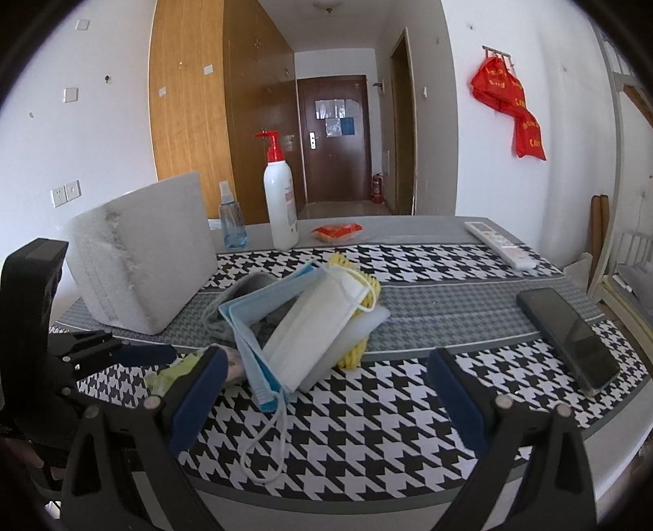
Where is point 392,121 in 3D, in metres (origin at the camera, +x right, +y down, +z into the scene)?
(0.758, -1.810, 2.405)

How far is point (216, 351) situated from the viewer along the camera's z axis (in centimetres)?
9.9

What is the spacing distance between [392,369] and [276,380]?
9.5 cm

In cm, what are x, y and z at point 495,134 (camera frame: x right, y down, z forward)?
(92.1, -78.7, 96.5)

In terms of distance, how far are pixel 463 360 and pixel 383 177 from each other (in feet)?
11.770

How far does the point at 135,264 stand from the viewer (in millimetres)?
201

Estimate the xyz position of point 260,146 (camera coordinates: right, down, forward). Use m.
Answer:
(-0.524, -1.036, 1.727)

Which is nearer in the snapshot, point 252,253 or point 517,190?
point 252,253

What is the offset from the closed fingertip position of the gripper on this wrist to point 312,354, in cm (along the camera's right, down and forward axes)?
(-1.2, 2.1, 5.3)

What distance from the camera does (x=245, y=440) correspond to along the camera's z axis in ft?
0.461

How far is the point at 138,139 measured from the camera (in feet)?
3.413

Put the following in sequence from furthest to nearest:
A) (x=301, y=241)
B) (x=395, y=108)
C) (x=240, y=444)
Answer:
(x=395, y=108) → (x=301, y=241) → (x=240, y=444)

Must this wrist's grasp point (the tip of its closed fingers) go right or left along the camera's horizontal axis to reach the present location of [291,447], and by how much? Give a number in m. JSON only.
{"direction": "left", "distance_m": 0.025}

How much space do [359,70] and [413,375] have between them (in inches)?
160.16

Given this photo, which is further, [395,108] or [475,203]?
[395,108]

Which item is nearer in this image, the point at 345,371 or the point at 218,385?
the point at 218,385

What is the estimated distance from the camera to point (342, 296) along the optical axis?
8.69 inches

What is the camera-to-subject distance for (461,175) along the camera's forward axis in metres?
1.120

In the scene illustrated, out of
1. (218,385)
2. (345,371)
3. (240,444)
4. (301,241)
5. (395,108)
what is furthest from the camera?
(395,108)

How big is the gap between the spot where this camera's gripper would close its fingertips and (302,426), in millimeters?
72

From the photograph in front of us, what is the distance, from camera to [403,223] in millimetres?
497

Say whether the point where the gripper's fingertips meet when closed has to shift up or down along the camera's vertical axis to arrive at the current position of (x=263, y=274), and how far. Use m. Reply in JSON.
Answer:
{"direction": "up", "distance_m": 0.040}

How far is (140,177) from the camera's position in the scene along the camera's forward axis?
1135 millimetres

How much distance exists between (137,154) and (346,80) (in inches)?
123.89

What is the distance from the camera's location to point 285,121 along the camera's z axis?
247.1cm

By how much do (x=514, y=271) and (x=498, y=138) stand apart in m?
1.210

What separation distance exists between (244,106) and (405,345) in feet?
5.864
